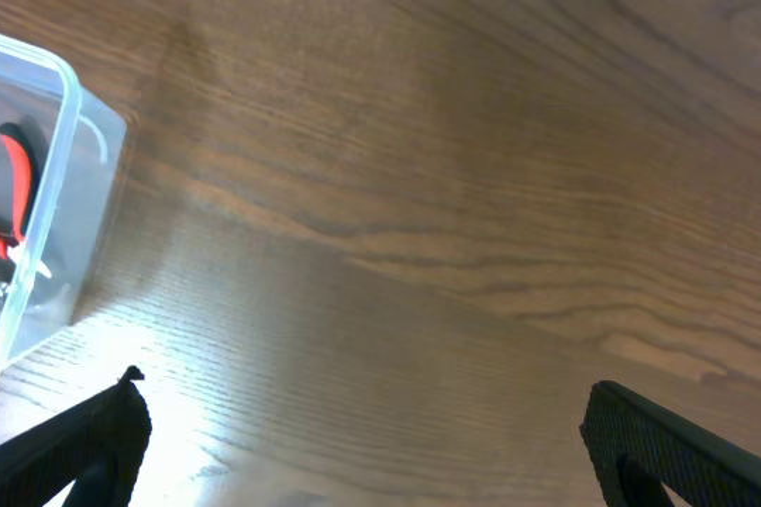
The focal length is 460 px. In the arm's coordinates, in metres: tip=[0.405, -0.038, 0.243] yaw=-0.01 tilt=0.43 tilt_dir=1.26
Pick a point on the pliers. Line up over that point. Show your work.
Pliers: pixel (10, 134)
Going straight down, the gripper lands at: (319, 290)
Error right in the picture ≈ -0.209 m
Error up in the picture ≈ 0.108 m
Picture right, in the arm's axes = (cos(yaw), sin(yaw)) = (cos(-0.01), sin(-0.01)) = (1.000, -0.010)
Picture up, in the arm's axes = (-sin(yaw), cos(yaw)) = (0.010, 1.000)
Move = error right · picture right + error up · picture up = -0.209 · (1.000, -0.010) + 0.108 · (0.010, 1.000) = (-0.208, 0.110) m
New position = tip + move = (0.405, -0.038) + (-0.208, 0.110) = (0.197, 0.072) m
Distance to move = √((-0.208)² + 0.110²) = 0.235 m
Lined up before moving (within 0.02 m)? 0.235 ≥ 0.02, so no
